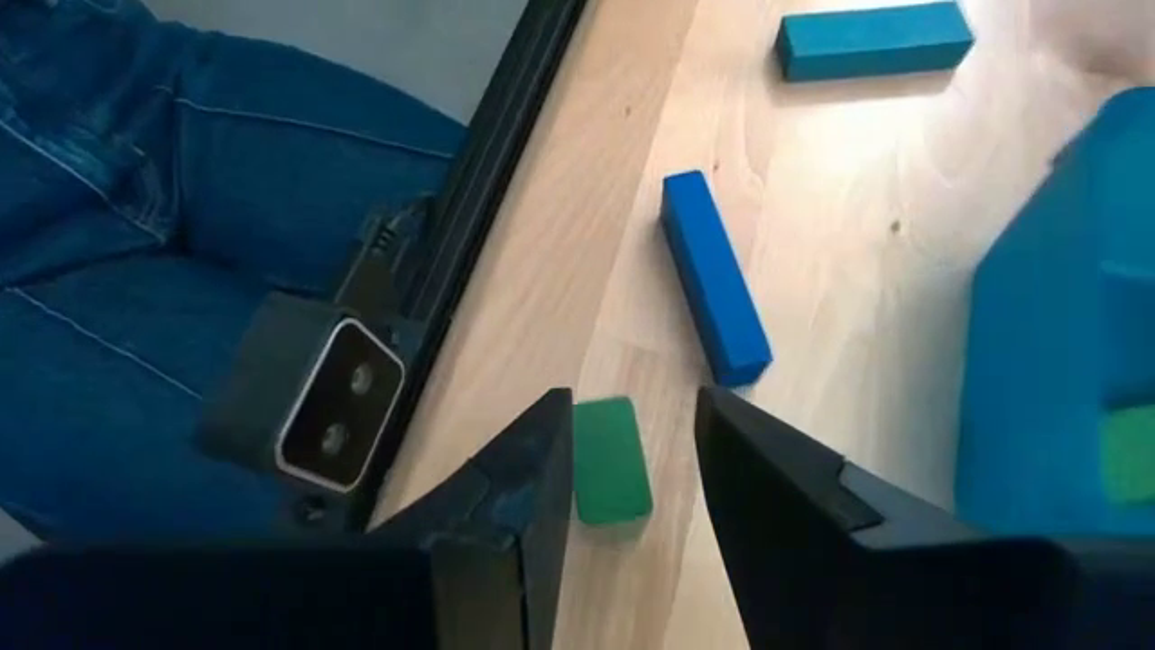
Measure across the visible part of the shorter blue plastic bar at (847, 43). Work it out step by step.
Real size ≈ 7.4 cm
Opposite edges: (777, 50), (971, 33)
Size in pixels = √((971 - 777)² + (50 - 33)²) = 195 px
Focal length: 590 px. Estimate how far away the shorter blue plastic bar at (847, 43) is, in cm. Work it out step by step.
Distance from the camera = focal length · real size / size in pixels = 590 · 7.4 / 195 = 22.4 cm
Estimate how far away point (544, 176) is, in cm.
22.9
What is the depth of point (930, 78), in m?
0.239
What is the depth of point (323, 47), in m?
1.272
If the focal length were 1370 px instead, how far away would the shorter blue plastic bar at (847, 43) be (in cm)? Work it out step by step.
Distance from the camera = focal length · real size / size in pixels = 1370 · 7.4 / 195 = 52.0 cm
